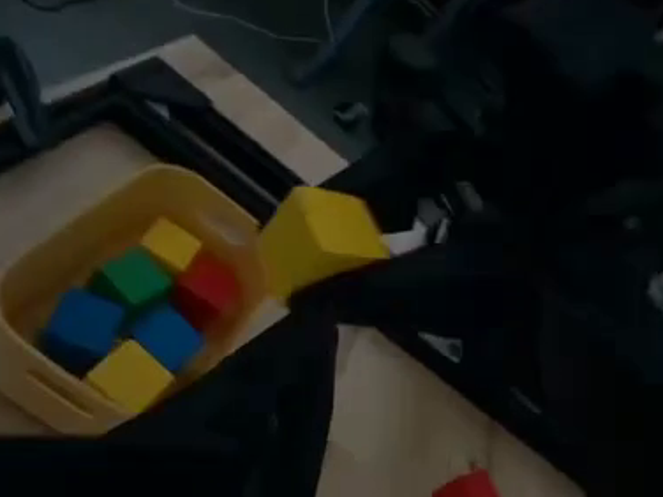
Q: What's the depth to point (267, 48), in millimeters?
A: 2592 millimeters.
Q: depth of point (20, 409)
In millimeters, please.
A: 284 millimeters.
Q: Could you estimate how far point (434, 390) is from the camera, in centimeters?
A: 45.7 centimeters.
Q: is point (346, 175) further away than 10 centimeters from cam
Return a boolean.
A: True
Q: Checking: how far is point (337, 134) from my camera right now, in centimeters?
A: 245.7 centimeters.
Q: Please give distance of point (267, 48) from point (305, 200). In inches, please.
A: 101.4 inches.
